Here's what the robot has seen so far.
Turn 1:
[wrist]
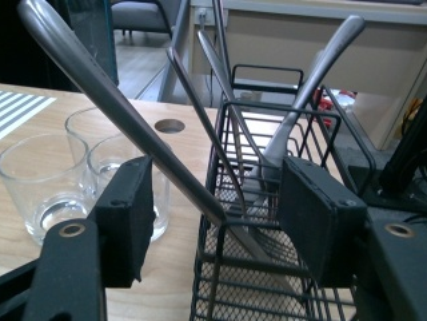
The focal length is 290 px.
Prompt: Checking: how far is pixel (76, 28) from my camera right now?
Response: 1.54 m

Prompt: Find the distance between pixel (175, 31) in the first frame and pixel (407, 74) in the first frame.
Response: 1.22 m

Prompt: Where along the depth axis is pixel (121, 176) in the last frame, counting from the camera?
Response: 0.08 m

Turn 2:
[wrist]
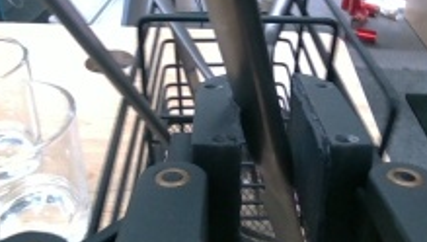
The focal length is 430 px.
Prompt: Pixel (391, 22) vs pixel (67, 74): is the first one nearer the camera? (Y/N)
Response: N

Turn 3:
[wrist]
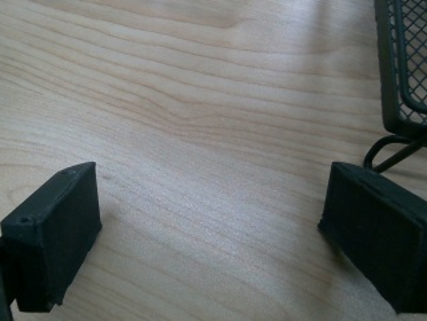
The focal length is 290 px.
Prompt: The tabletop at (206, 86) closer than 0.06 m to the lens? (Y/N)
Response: N

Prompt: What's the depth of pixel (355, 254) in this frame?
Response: 0.08 m

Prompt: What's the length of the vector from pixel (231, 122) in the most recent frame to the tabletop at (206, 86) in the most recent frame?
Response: 0.02 m

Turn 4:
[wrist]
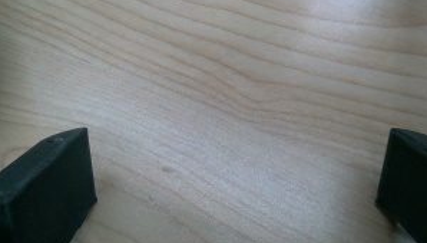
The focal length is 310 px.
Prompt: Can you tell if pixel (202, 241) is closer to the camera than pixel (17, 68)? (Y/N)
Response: Y

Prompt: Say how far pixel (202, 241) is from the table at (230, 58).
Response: 0.07 m

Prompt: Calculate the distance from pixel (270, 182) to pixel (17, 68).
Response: 0.10 m

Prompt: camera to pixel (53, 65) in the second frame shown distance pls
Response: 0.43 m

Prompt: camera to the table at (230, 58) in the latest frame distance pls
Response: 0.12 m

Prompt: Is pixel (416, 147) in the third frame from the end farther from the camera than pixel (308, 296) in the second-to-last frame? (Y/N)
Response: Y

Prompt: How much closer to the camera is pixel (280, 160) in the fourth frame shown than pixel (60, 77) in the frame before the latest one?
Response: 0.03 m

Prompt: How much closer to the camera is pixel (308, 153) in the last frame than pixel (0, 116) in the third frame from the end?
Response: 0.15 m

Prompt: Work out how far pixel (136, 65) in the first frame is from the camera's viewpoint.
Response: 2.73 m

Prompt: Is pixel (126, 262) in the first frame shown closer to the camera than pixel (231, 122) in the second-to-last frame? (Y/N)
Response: Y

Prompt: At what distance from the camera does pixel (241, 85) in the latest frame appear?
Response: 0.12 m

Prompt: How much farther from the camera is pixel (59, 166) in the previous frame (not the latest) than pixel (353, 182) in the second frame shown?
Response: 0.03 m

